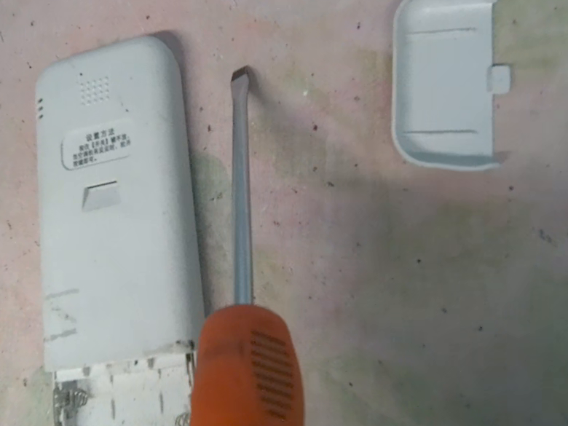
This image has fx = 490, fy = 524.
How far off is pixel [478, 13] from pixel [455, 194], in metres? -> 0.055m
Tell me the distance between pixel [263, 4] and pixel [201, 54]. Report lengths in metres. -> 0.028m
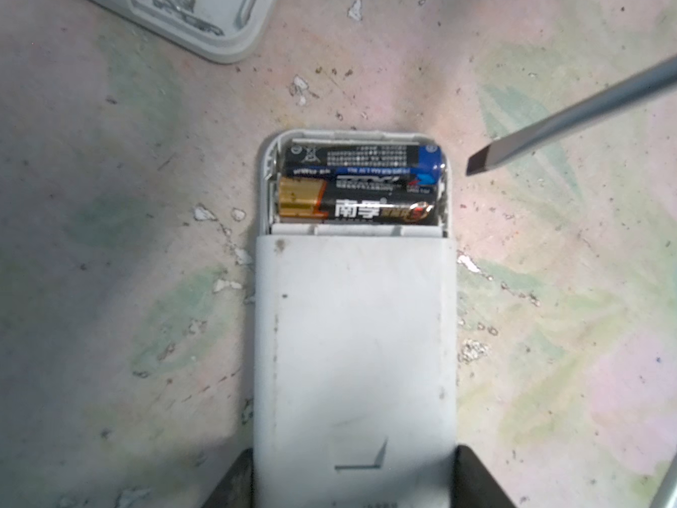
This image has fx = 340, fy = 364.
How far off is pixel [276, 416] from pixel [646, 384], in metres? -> 0.136m
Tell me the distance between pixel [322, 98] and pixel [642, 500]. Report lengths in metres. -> 0.176m
